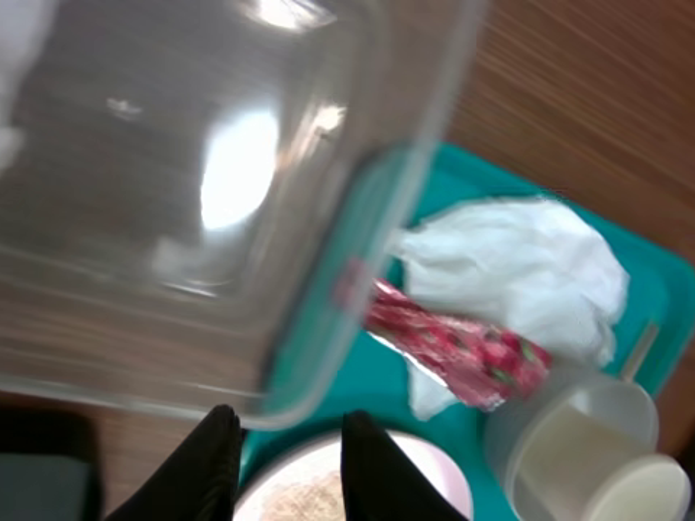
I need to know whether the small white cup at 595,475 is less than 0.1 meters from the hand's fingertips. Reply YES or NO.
NO
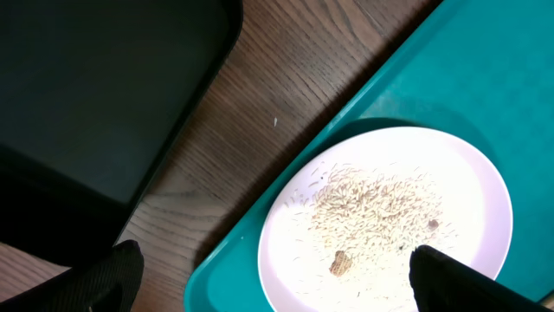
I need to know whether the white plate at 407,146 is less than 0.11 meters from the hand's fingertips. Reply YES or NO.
NO
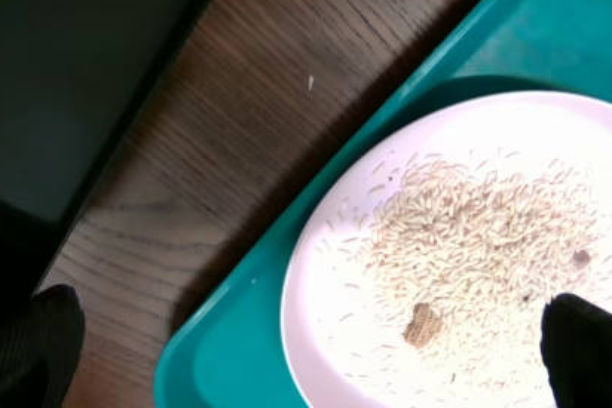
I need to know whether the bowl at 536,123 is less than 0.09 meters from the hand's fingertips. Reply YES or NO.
NO
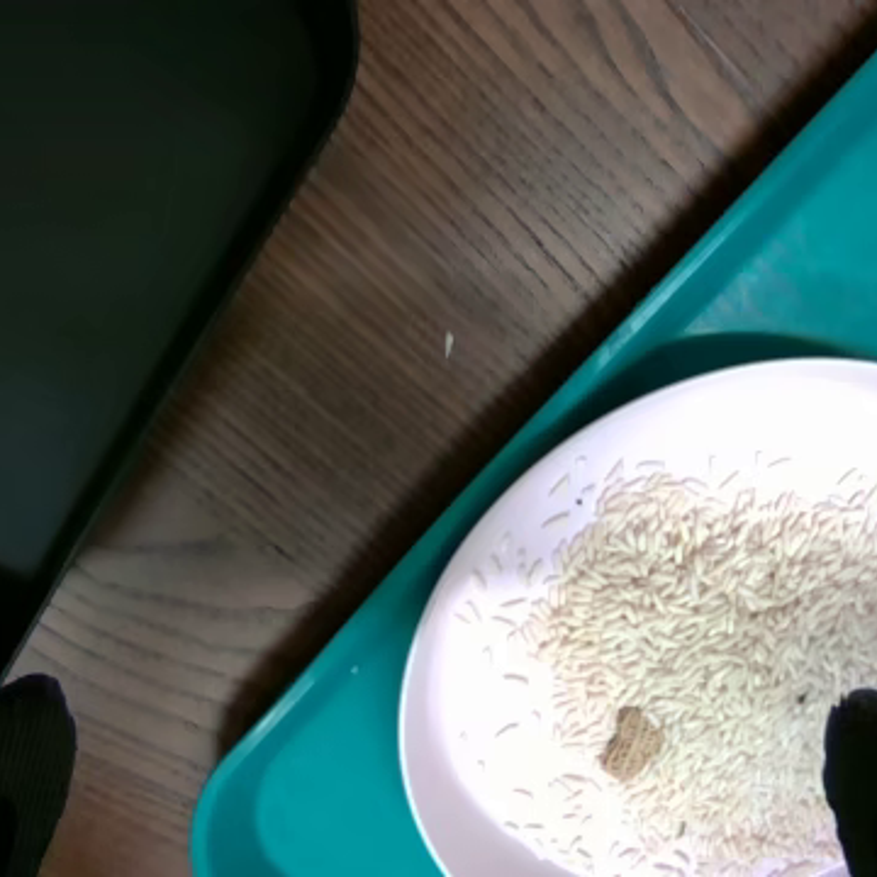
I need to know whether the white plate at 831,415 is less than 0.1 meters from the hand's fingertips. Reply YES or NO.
NO
